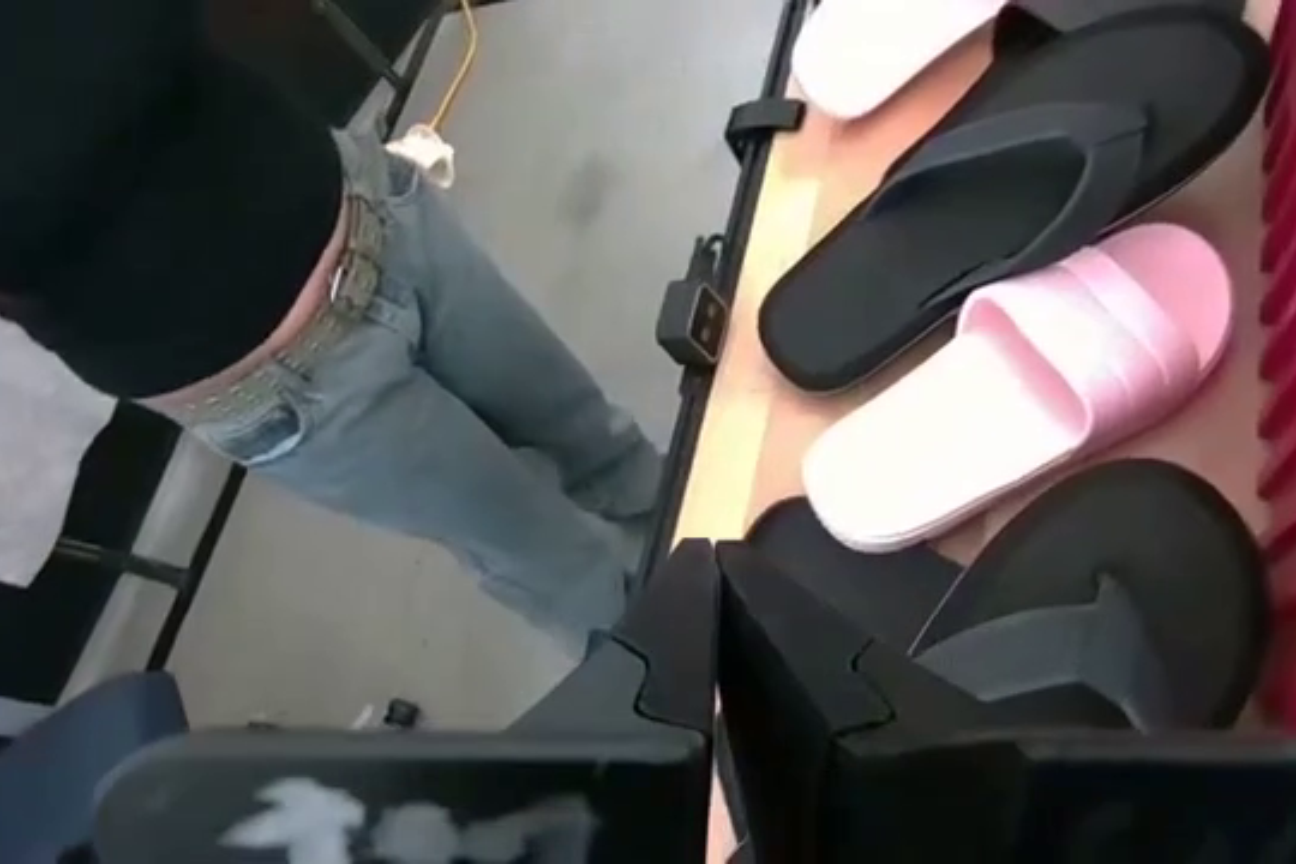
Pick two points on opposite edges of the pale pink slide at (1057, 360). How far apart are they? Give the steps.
Actual size ≈ 24.2 cm
Edges: (806, 488), (1228, 275)
Size in pixels = sqrt((1228 - 806)^2 + (488 - 275)^2) = 473 px
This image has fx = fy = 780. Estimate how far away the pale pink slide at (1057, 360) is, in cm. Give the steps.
Depth = focal length * actual size / size in pixels = 780 * 24.2 / 473 = 39.9 cm
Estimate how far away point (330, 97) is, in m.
2.35
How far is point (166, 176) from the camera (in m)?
0.56
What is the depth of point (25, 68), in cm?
47.1
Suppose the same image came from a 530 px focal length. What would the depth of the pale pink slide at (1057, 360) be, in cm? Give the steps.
Depth = focal length * actual size / size in pixels = 530 * 24.2 / 473 = 27.1 cm
